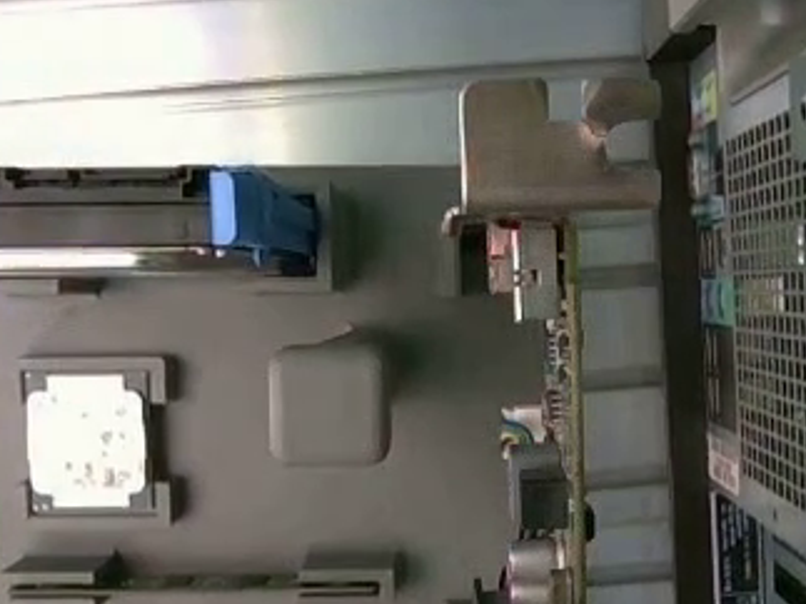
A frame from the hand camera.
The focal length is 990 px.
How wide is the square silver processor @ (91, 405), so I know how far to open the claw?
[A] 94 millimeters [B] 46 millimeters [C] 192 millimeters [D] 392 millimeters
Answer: [B] 46 millimeters
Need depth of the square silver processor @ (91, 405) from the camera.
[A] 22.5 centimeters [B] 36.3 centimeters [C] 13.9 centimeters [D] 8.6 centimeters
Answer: [B] 36.3 centimeters
